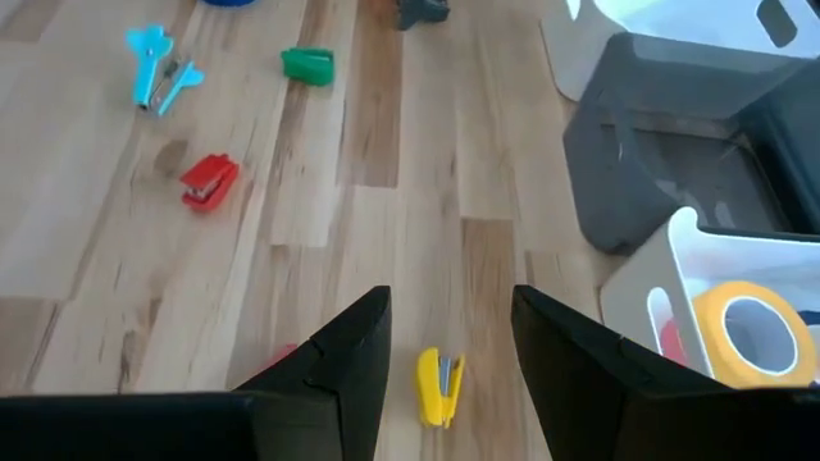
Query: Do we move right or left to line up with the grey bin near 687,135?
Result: Pretty sure it's right.
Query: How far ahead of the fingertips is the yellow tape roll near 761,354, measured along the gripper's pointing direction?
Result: Around 8.9 cm to go.
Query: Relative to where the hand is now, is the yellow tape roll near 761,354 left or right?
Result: Looks like right.
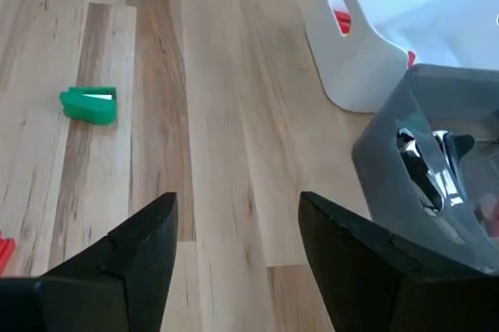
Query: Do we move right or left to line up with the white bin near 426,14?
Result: Pretty sure it's right.
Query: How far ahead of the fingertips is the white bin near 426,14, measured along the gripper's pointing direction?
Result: Around 29.7 cm to go.
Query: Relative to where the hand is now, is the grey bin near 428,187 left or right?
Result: Looks like right.
